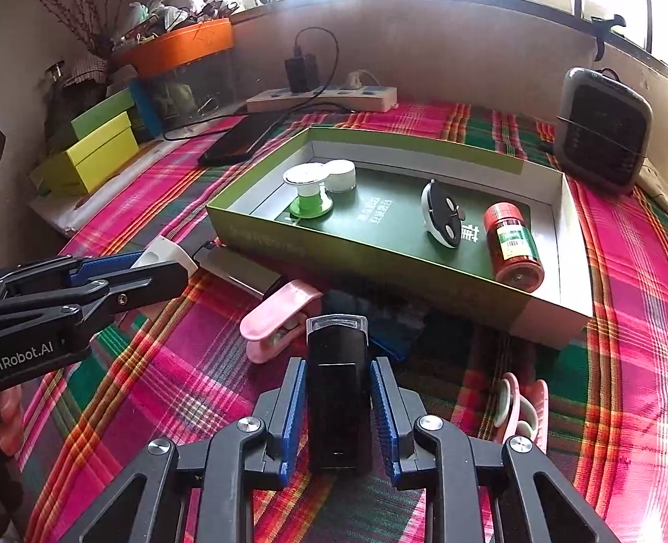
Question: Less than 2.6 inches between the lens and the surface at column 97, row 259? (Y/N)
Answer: N

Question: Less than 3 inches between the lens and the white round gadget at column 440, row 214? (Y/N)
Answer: N

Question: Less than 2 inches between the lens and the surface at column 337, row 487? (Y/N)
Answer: N

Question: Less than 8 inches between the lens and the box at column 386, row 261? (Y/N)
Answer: Y

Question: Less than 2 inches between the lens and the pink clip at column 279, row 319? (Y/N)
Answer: N

